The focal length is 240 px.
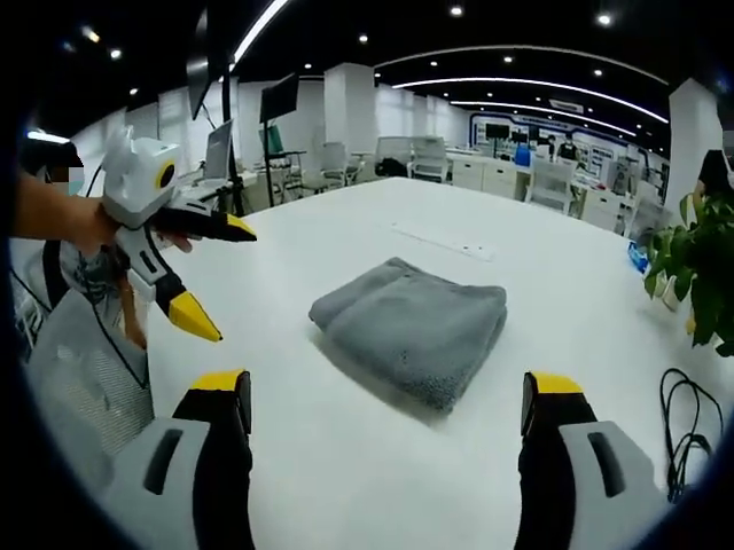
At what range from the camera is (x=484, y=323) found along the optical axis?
229mm

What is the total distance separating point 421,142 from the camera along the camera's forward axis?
8.831 ft

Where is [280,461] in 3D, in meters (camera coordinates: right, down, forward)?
(-0.084, 0.165, 0.144)

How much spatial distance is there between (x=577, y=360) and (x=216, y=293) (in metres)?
0.557

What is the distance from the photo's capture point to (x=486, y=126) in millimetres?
4609

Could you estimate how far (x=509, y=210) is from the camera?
2.410 feet

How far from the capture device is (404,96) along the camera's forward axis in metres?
5.138

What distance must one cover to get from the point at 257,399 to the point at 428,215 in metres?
0.598

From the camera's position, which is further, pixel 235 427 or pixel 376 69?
pixel 376 69

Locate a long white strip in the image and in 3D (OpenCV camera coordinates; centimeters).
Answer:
(442,242), at (13.4, -5.4, 50.6)

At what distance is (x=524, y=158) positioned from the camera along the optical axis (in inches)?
101.21

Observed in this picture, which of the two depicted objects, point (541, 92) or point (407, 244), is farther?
point (541, 92)

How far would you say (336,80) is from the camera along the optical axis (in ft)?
11.607

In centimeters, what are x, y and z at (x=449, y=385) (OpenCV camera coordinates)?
(5.8, 9.8, 18.0)

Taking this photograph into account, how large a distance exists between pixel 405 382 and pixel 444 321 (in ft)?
0.259

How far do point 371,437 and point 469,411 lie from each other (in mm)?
93

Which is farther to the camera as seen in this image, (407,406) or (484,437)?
(407,406)

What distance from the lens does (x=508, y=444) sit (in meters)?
0.149
